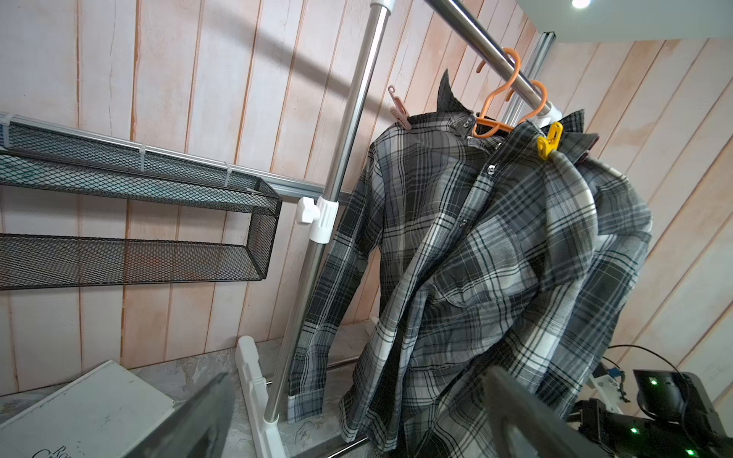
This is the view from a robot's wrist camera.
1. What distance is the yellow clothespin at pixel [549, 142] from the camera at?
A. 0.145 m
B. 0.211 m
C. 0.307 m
C.
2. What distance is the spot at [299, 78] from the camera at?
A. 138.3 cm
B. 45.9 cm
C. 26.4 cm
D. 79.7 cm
B.
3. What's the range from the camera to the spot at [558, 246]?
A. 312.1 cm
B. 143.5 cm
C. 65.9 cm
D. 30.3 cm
D.
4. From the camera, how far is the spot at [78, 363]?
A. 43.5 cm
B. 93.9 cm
A.
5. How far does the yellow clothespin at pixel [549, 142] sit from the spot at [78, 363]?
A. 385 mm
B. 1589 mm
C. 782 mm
C.
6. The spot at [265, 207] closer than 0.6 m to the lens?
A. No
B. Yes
B.
